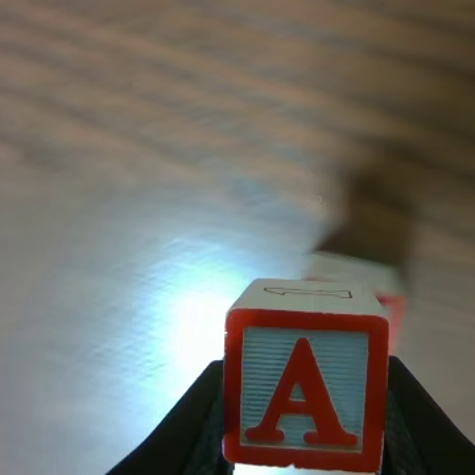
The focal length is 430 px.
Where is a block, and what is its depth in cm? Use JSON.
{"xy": [308, 327], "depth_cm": 7.8}
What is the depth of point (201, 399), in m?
0.07
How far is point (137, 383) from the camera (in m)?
0.17
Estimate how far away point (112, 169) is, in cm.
15.6
